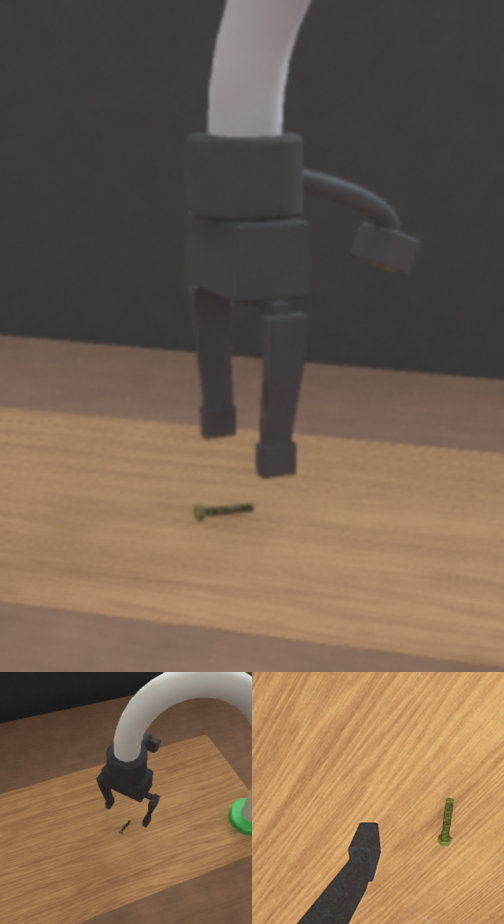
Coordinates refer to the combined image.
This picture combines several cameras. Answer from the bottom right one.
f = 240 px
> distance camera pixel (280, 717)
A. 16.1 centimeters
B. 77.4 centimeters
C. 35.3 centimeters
A
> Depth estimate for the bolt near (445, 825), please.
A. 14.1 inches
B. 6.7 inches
B
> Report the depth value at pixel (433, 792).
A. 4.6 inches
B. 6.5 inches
B
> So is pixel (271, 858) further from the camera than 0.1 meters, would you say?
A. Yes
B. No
A
